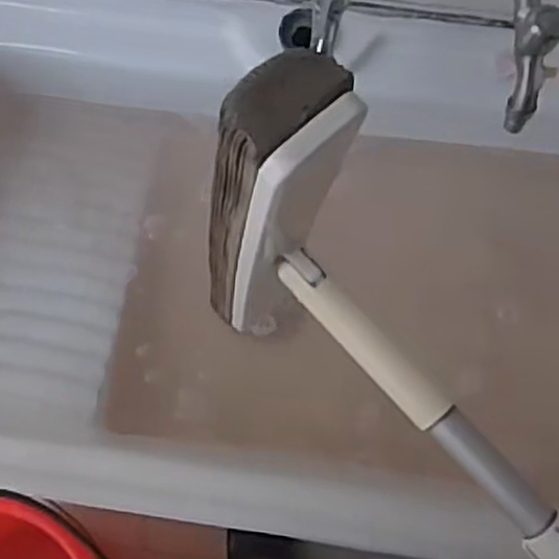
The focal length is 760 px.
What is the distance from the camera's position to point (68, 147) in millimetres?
836

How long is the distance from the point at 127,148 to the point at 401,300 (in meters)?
0.346

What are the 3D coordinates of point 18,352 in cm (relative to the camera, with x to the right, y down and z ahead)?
(-28.0, 7.7, 80.3)

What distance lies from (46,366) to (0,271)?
11.8 cm

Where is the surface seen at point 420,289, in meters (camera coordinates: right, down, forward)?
(0.134, 0.008, 0.752)

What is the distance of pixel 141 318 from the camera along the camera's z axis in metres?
0.818

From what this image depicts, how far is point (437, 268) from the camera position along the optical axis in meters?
0.752

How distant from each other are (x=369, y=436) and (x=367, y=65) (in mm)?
374

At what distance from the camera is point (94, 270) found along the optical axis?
84.2cm

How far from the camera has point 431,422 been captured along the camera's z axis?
1.453ft

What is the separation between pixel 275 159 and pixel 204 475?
21.84 inches

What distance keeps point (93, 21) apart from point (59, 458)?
0.464 metres

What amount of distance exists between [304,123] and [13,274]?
598mm

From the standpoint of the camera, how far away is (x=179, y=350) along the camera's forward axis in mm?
821

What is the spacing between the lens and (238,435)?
0.806 meters

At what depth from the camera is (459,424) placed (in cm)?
44.6

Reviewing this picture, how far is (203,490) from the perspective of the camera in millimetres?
795

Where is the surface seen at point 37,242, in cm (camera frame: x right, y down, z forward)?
(-27.3, -4.2, 83.4)
